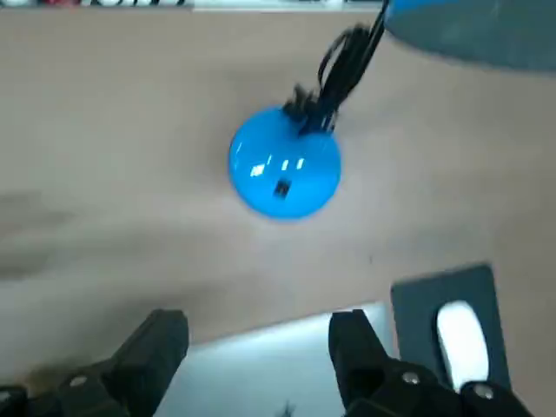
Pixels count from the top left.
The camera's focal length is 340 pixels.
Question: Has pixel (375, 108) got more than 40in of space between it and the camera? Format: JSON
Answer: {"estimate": false}

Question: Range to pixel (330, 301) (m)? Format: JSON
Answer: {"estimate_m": 0.419}

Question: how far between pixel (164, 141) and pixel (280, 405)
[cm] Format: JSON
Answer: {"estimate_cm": 33.7}

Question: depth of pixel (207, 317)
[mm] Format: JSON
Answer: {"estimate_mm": 384}

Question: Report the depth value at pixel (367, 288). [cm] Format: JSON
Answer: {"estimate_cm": 43.2}

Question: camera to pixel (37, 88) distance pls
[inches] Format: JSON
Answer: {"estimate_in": 14.1}

